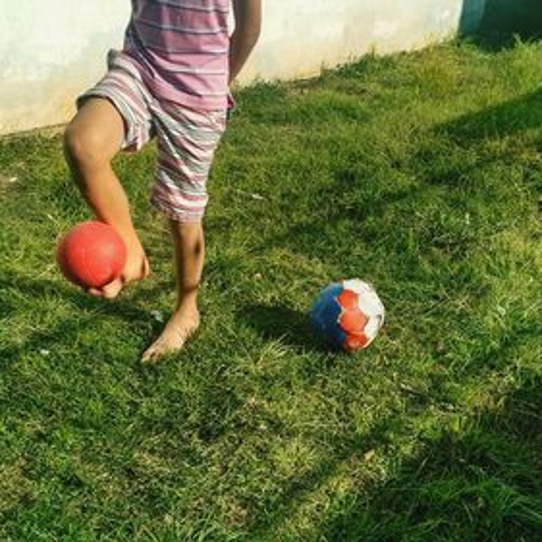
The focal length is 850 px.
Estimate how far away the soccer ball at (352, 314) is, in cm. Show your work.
Edge pixels: (309, 314), (385, 314)
Physical size ~ 29.7 cm
Size in the image = 385 - 309 = 76 px
Distance from the camera = focal length * physical size / size in the image = 850 * 29.7 / 76 = 332.2 cm
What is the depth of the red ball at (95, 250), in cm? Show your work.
Edge pixels: (56, 254), (126, 254)
Physical size ~ 23.2 cm
Size in the image = 126 - 56 = 70 px
Distance from the camera = focal length * physical size / size in the image = 850 * 23.2 / 70 = 281.7 cm
